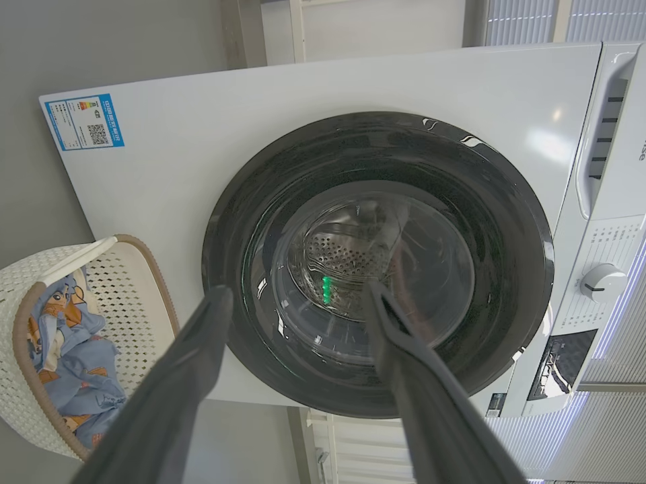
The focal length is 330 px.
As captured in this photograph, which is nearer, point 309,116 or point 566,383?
point 309,116

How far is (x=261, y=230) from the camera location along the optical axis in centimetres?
43.1

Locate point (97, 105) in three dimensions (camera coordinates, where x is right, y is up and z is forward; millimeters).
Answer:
(-284, 173, 396)

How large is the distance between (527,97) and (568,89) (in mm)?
41

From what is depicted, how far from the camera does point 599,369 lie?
161.8cm

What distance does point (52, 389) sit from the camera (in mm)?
398

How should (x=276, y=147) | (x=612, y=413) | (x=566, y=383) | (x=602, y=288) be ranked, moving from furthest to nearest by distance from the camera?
(x=612, y=413) > (x=566, y=383) > (x=602, y=288) > (x=276, y=147)

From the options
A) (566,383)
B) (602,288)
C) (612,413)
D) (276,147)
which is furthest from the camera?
(612,413)

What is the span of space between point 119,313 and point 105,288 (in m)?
0.05

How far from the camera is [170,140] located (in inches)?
15.95

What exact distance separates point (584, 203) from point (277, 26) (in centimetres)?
103.9

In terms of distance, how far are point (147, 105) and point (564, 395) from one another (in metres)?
0.78

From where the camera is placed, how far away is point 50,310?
0.38 metres

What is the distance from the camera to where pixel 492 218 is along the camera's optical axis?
39.5 cm

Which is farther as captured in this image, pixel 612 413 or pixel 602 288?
pixel 612 413

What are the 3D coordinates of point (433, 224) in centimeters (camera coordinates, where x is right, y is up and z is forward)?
(14.7, 2.2, 45.0)

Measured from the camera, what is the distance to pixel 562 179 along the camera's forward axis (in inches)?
15.29

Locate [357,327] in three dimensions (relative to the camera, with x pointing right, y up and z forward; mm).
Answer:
(58, -142, 559)

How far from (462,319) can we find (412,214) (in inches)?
6.84

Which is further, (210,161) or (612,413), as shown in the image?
(612,413)

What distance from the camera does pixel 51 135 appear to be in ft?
1.46

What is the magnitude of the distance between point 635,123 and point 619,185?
72mm

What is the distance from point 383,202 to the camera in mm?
455
